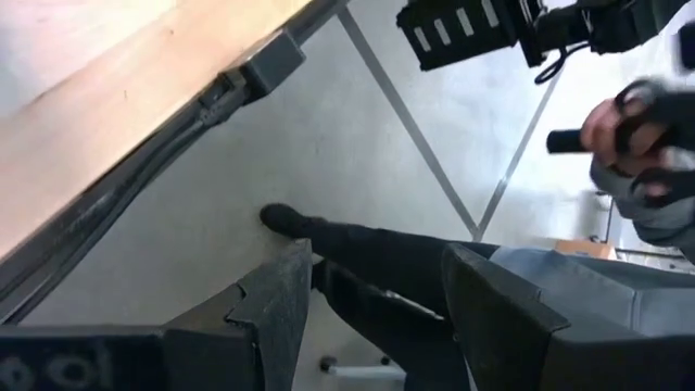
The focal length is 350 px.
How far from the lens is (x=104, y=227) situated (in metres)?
0.215

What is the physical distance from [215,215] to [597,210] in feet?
12.435

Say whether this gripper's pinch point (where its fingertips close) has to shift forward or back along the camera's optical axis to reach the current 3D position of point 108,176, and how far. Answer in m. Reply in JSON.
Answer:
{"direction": "forward", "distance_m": 0.113}

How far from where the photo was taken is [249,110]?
1182 mm

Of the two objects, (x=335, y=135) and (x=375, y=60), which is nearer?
(x=335, y=135)

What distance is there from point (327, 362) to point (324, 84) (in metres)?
1.093

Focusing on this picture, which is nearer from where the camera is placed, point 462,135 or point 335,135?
point 335,135

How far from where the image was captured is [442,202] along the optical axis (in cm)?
186.9

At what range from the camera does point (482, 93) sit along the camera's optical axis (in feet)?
6.946

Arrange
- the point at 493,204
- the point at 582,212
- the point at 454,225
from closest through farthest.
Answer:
1. the point at 454,225
2. the point at 493,204
3. the point at 582,212

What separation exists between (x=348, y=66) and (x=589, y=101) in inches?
117.06

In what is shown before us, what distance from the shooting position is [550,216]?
9.173 ft

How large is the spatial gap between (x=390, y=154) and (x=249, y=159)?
2.213ft

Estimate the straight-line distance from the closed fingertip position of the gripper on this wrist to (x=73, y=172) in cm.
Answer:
20.8

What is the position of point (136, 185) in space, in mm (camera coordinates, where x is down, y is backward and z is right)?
(-8, -223, -136)

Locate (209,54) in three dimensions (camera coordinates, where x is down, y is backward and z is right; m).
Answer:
(-0.107, -0.260, -0.105)

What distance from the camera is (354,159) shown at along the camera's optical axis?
1471mm

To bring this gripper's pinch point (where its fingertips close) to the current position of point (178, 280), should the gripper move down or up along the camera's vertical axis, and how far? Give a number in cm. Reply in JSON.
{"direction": "down", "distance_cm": 23.0}

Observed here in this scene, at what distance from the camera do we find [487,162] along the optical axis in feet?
7.067

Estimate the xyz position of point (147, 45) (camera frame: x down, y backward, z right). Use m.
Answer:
(-0.103, -0.234, -0.136)

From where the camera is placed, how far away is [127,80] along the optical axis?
0.747 ft

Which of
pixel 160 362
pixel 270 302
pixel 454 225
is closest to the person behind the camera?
pixel 160 362

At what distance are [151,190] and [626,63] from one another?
5.066 m

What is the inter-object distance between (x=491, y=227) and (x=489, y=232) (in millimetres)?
43

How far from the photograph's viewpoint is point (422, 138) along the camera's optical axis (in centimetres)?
175.2

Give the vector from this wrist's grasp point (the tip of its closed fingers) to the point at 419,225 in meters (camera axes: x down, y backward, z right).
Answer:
(0.116, -1.642, 0.337)

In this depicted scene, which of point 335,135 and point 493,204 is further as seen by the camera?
point 493,204
